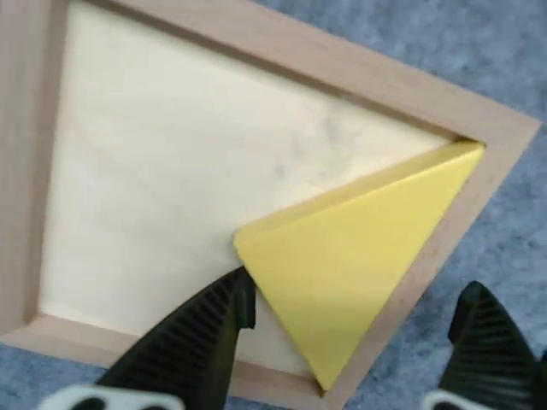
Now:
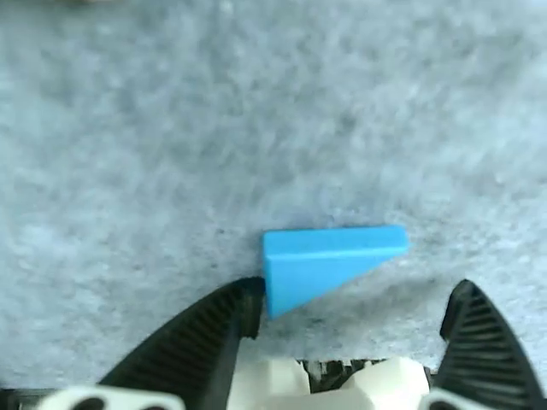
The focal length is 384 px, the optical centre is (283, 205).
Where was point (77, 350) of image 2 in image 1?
out of view
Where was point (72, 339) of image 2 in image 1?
out of view
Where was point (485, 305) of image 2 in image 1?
on the gripper
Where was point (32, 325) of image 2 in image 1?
out of view
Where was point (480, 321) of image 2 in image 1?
on the gripper
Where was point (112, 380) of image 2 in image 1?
on the gripper
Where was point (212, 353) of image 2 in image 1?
on the gripper
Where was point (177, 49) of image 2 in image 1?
out of view
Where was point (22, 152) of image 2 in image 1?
out of view
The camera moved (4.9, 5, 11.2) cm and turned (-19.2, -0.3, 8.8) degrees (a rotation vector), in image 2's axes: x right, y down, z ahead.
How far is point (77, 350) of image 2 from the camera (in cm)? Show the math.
Same point in image 1: out of view, so can't triangulate
Estimated depth ≈ 13.3 cm
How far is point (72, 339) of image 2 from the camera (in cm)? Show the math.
Same point in image 1: out of view, so can't triangulate
Estimated depth ≈ 12.7 cm
